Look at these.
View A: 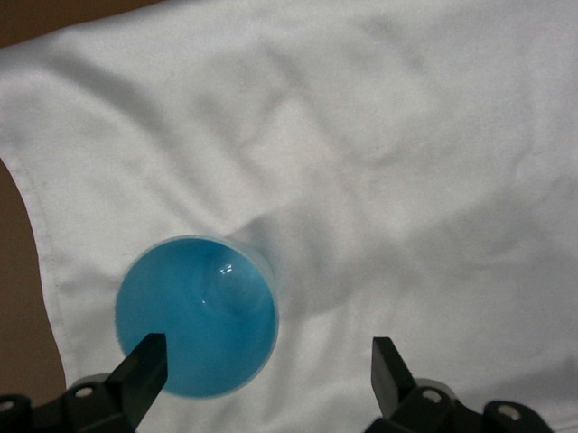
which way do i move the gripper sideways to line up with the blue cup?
left

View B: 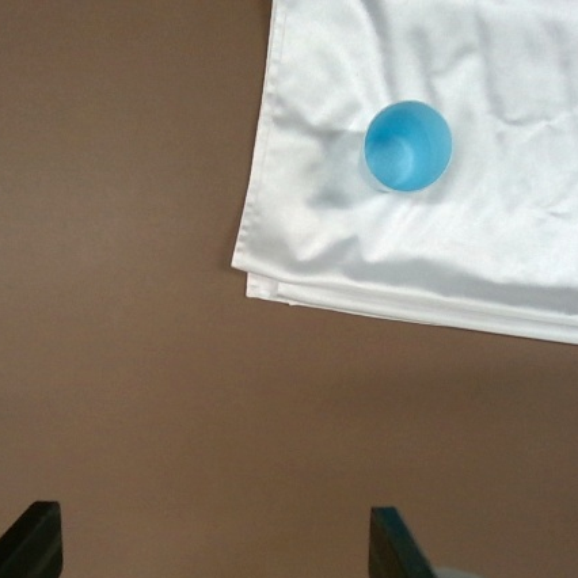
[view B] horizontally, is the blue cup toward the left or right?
right

